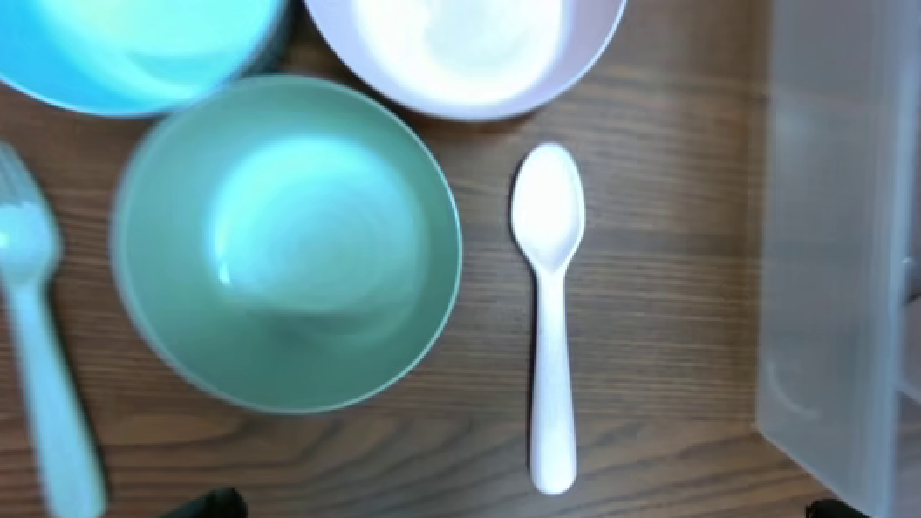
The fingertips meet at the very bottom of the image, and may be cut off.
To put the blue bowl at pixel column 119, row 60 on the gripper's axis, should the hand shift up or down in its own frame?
up
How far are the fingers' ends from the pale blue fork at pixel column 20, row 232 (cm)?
24.7 cm
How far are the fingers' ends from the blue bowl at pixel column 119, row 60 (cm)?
25.3 cm
